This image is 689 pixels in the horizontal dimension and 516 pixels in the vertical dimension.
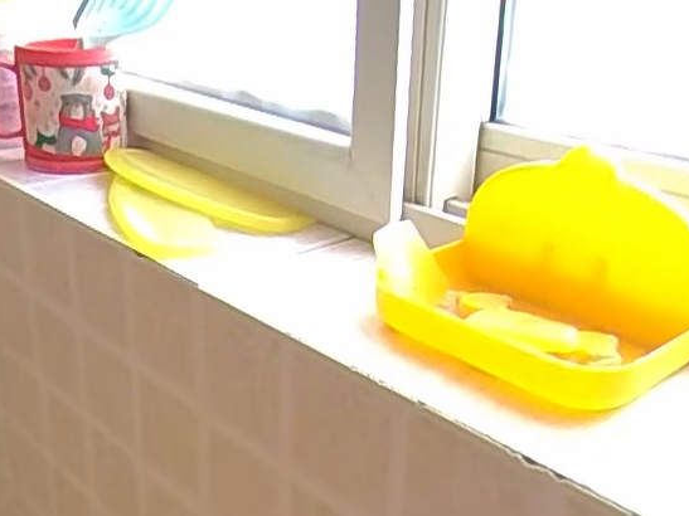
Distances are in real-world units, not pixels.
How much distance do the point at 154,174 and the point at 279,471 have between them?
259 mm

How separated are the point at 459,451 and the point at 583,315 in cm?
11.2

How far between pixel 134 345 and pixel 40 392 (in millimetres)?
166

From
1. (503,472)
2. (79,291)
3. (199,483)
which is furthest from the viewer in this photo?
(79,291)

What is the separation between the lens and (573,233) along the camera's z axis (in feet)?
1.34

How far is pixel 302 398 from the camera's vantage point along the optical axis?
0.40 m

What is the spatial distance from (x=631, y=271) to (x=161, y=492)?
32.9cm

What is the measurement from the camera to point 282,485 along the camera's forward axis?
43.8 centimetres

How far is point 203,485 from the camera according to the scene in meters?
0.50

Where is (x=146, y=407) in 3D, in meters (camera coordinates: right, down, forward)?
(-0.128, 0.096, 0.535)

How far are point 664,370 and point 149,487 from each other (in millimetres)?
348

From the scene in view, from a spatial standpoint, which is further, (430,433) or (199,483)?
(199,483)

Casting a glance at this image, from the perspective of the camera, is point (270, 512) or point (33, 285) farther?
point (33, 285)

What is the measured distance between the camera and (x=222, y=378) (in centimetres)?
44.8

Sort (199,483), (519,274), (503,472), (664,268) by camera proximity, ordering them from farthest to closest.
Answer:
(199,483) > (519,274) > (664,268) > (503,472)

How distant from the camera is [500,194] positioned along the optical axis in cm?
43.9

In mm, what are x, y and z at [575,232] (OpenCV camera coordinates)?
(113, -13, 410)

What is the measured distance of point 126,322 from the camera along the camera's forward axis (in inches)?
21.23

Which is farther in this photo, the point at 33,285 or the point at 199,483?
the point at 33,285

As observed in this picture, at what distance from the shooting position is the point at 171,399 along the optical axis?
509 millimetres

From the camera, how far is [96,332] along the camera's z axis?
1.876 feet

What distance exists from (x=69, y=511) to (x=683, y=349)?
0.51 m

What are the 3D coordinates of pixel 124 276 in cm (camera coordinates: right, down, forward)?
(-13.9, 1.2, 52.4)
